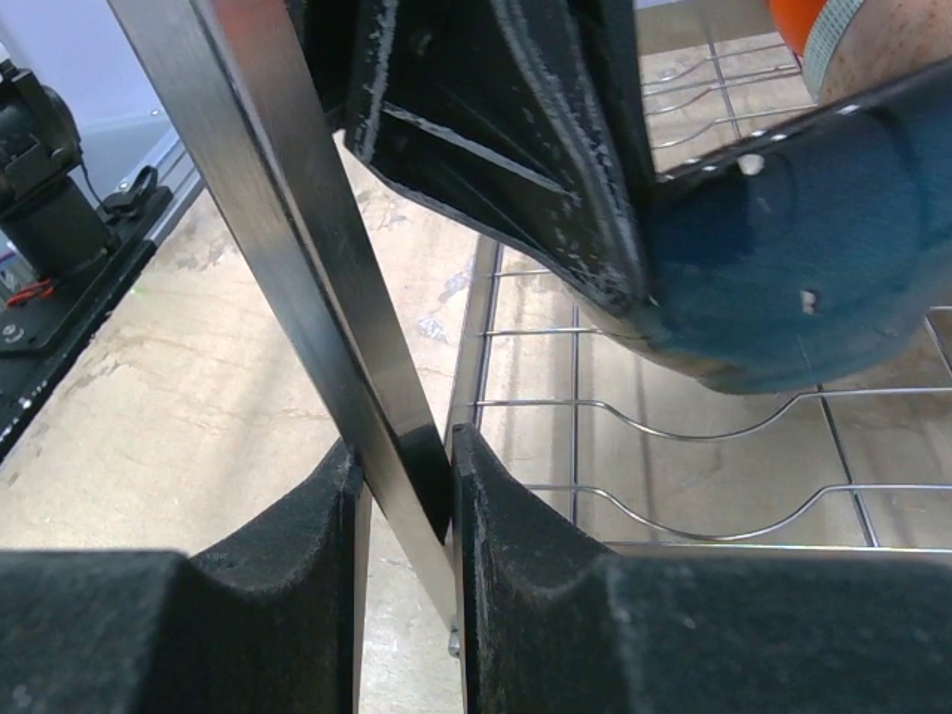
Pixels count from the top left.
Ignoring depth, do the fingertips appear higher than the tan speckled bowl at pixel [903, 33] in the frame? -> nope
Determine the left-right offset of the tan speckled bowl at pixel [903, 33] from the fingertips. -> right: 6.0 inches
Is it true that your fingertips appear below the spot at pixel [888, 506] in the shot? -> nope
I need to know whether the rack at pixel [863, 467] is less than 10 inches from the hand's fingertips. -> yep
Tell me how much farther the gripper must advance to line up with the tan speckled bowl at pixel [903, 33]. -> 4.9 inches
